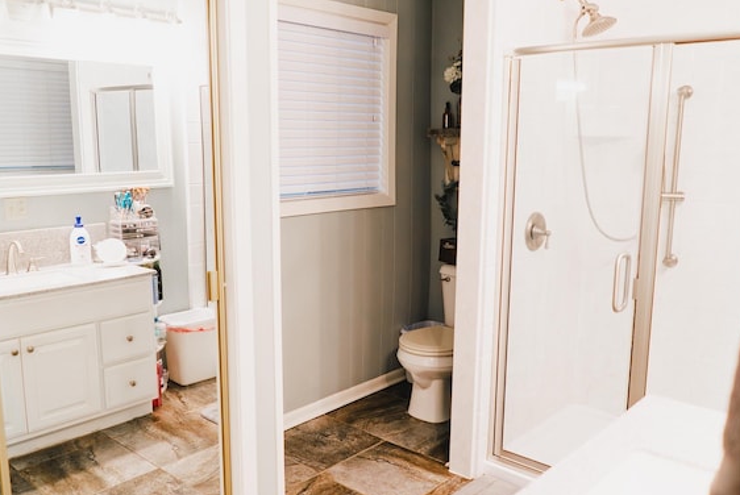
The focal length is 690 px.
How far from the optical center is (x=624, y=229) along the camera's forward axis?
293cm

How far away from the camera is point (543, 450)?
298 centimetres

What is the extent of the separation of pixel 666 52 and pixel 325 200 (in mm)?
1659

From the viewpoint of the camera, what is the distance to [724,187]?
306 cm

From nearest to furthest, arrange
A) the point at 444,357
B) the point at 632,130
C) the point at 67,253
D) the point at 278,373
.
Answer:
1. the point at 67,253
2. the point at 278,373
3. the point at 632,130
4. the point at 444,357

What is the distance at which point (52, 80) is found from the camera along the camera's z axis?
186 centimetres

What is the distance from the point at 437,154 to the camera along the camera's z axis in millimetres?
4021

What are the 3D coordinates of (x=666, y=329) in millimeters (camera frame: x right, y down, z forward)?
(1385, 385, 3225)

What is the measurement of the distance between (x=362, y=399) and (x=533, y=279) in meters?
1.30

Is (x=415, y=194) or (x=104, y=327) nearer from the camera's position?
(x=104, y=327)

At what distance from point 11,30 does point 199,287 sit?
0.91 m

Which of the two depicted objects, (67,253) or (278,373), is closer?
(67,253)

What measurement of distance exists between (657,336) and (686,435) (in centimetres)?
200

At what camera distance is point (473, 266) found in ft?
9.31

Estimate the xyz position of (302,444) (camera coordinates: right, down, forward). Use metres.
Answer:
(-0.32, 0.94, 3.26)

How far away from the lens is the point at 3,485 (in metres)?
1.82

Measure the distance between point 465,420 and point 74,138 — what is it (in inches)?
75.8

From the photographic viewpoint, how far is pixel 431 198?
4.09 metres

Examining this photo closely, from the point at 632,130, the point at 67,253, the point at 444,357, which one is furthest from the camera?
the point at 444,357

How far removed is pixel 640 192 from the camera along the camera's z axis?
278 centimetres

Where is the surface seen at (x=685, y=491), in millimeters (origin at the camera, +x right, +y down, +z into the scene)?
(555, 430, 1212)

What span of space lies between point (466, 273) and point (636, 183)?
0.79 meters
